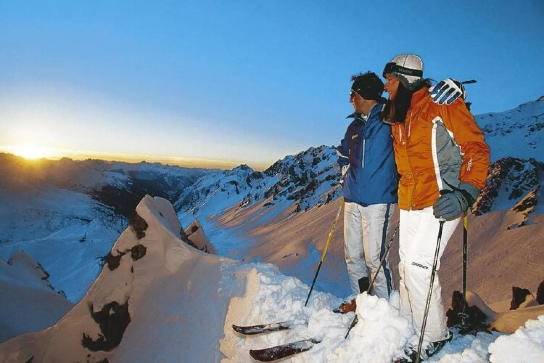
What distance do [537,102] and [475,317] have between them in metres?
64.0

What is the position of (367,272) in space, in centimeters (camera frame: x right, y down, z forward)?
(124, 118, 395)

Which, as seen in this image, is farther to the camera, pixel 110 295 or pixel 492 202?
pixel 492 202

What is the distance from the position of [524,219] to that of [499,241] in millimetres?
1430

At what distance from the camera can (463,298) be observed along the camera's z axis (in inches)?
107

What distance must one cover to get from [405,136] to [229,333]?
325cm

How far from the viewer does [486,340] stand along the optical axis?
263 centimetres

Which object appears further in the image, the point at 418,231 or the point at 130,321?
the point at 130,321

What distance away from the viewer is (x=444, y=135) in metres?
2.55

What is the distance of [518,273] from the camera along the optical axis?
9.55 m

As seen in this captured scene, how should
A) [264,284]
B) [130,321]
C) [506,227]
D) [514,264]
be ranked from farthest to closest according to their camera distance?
[506,227]
[514,264]
[130,321]
[264,284]

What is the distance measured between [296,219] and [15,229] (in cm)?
7997

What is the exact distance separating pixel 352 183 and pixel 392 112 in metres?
1.20

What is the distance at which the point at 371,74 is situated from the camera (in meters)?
3.94

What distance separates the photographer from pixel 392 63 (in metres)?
2.93

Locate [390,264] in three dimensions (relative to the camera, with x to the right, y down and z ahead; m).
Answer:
(1.51, 1.06, 3.86)

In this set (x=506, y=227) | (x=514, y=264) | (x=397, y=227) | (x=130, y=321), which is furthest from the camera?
(x=506, y=227)

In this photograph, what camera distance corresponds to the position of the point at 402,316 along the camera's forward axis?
279cm

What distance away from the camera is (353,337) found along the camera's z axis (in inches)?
111

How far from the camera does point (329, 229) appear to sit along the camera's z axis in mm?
22062

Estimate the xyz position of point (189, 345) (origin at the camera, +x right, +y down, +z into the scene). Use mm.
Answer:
(-1186, 2372, 4379)

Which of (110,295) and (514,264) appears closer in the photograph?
(110,295)

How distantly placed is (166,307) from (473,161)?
16.1ft
